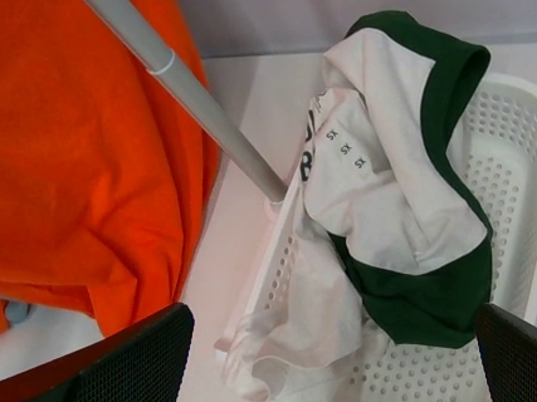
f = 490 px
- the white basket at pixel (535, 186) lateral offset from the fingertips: right by 0.19 m
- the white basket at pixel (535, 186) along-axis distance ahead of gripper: 0.27 m
